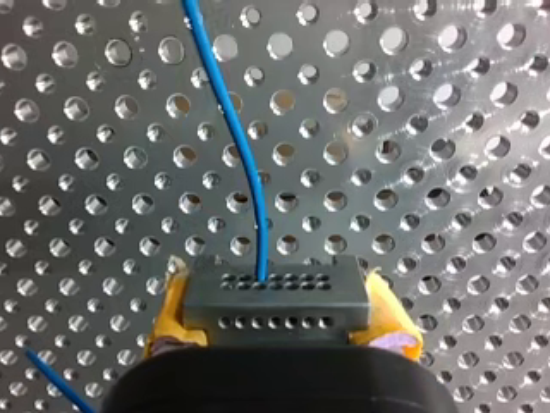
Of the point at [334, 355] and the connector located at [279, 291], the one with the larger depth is the connector located at [279, 291].
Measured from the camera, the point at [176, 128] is 8.0 in away.
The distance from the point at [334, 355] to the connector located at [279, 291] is 1.5 in.
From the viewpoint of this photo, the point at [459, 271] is 8.7 in away.
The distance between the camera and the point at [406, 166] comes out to 8.0 in.
